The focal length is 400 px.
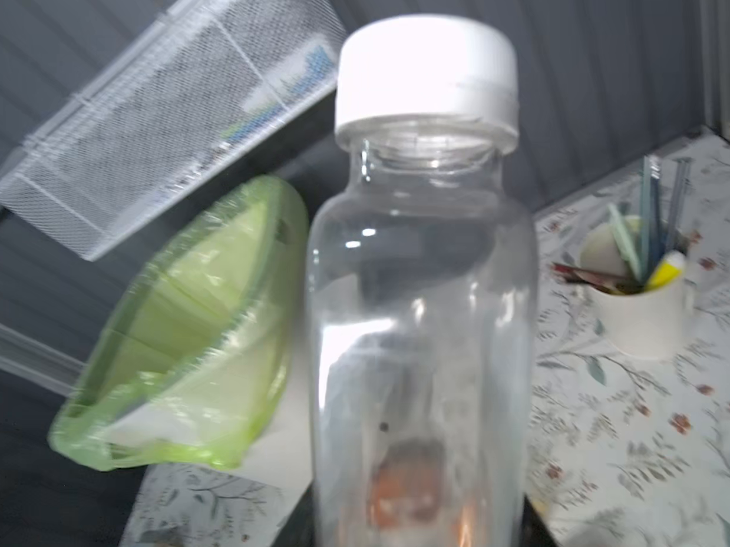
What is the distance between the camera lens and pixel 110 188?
459 mm

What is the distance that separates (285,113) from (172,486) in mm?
686

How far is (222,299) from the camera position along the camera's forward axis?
57.4cm

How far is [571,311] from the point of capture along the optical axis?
46.9cm

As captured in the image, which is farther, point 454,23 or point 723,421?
point 723,421

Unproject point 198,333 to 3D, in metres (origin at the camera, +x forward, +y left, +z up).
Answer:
(0.562, 0.216, -0.074)

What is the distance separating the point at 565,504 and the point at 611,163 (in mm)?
456

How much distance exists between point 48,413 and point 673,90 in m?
1.170

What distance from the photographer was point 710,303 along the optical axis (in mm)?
374

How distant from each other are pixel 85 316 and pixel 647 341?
88.6 centimetres

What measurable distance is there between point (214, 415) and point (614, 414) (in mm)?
378

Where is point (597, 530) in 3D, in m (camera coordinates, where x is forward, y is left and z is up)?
(0.339, -0.214, -0.221)

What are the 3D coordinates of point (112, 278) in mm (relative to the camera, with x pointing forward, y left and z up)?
(723, 412, -7)

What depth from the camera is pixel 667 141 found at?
1.748 ft

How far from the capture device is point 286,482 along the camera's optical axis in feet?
1.607

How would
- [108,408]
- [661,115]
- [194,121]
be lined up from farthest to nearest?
[661,115] > [194,121] > [108,408]

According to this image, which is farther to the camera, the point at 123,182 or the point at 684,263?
the point at 123,182

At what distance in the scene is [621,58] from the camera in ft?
1.513

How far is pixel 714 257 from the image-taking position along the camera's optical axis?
0.394 meters

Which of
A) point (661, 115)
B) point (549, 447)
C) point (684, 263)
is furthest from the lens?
point (661, 115)

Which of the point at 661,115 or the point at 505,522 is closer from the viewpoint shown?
the point at 505,522

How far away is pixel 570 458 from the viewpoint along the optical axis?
384 millimetres

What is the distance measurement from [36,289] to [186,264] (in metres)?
0.372
